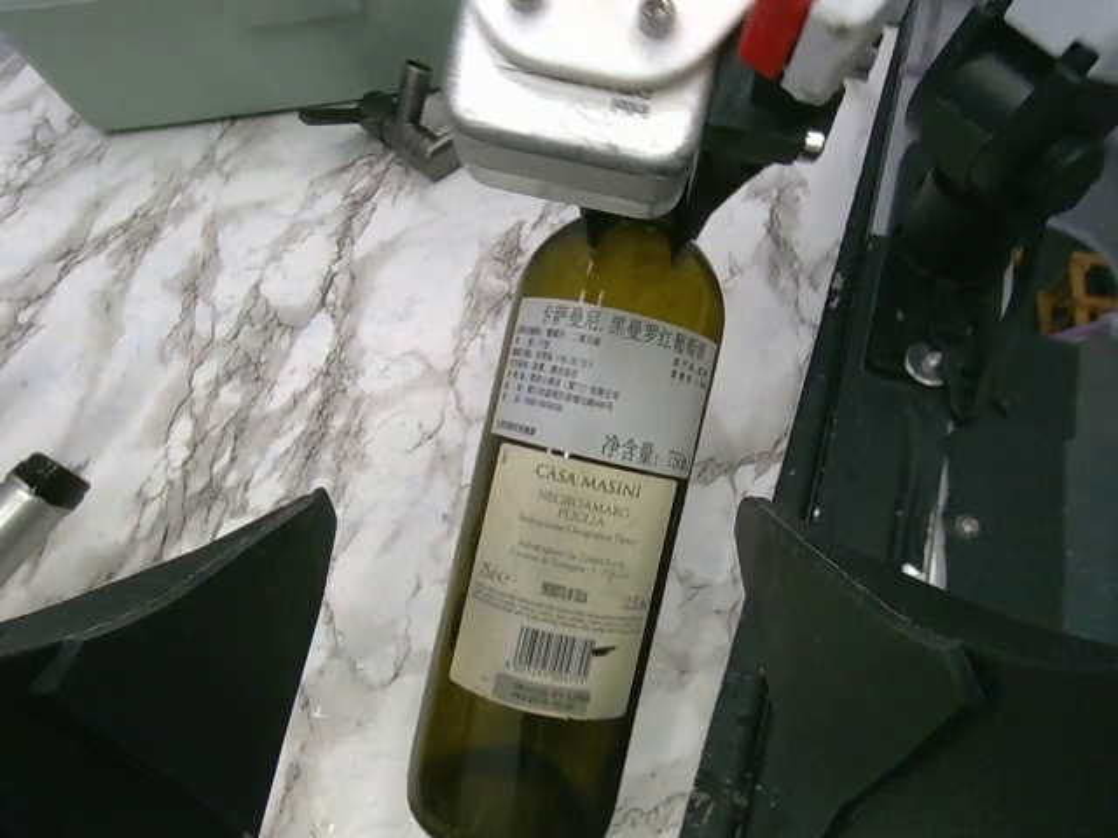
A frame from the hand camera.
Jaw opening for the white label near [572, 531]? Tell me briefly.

Just about 5.7 cm.

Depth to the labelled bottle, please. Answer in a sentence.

The camera is 20.8 cm from the labelled bottle.

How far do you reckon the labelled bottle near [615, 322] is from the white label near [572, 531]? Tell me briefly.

Around 6.5 cm.

